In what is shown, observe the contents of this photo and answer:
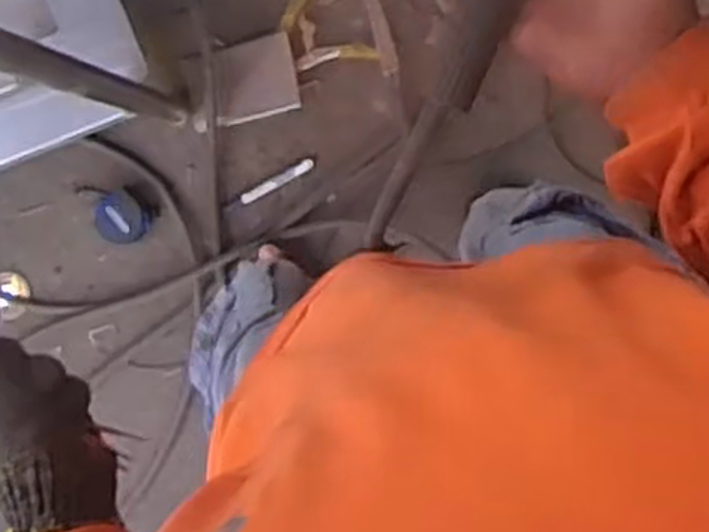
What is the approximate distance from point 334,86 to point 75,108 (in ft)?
1.142

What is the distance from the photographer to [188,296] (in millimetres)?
1363

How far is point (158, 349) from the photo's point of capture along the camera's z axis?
1.390 meters

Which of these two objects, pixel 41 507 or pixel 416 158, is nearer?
pixel 41 507

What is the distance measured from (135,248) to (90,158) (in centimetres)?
13.7

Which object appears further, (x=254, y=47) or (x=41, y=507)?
(x=254, y=47)

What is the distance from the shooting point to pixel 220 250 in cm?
136.4

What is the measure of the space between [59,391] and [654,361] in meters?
0.377

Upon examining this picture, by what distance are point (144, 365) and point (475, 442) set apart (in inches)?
45.89

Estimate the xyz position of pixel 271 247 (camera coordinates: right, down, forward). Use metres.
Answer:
(-0.113, -0.025, 1.364)

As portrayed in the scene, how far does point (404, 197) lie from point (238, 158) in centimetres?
23.3

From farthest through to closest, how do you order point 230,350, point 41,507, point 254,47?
1. point 254,47
2. point 230,350
3. point 41,507

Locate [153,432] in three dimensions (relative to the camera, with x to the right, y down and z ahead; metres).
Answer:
(-0.273, 0.226, 1.367)

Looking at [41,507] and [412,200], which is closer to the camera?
[41,507]

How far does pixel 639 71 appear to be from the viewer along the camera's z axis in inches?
18.46

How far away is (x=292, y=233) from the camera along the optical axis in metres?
1.373

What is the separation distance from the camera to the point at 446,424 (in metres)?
0.291

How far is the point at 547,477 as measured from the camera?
0.244m

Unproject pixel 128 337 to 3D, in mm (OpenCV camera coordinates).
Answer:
(-320, 101, 1419)

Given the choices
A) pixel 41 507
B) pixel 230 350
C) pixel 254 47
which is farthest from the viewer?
pixel 254 47

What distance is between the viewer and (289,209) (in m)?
1.383

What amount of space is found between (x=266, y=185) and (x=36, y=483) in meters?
0.881

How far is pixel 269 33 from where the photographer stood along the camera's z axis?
1351 millimetres
